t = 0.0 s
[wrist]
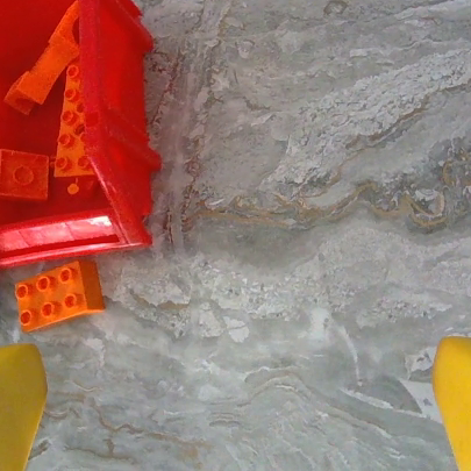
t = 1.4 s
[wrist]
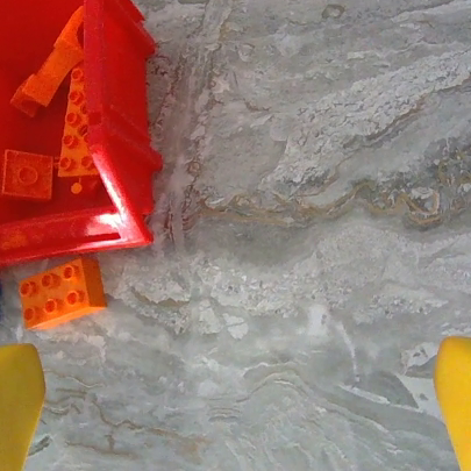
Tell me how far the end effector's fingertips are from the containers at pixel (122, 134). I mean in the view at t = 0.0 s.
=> 17.4 centimetres.
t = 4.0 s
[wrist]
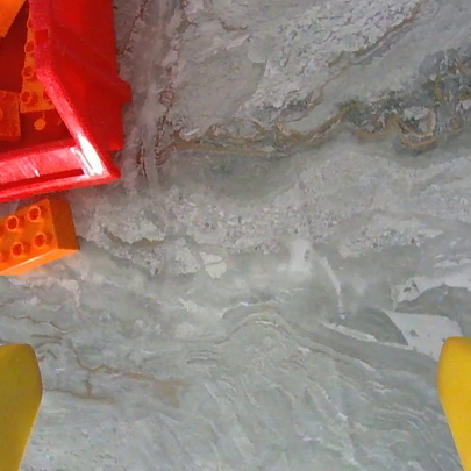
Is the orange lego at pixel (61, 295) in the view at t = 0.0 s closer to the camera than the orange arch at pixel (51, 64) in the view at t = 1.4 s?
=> Yes.
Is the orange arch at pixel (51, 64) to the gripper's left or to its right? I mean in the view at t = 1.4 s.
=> Left.
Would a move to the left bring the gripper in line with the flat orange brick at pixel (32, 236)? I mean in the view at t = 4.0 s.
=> Yes.
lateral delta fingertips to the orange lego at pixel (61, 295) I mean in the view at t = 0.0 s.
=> Left: 10.5 centimetres.
